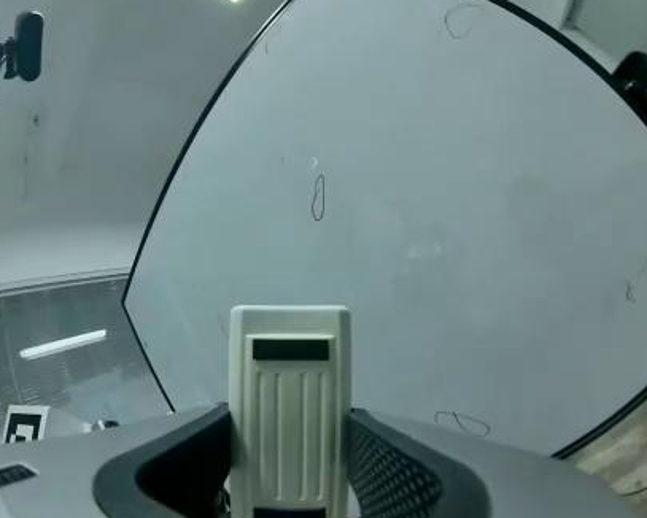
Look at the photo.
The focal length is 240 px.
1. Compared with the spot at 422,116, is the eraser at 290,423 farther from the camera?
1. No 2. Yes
1
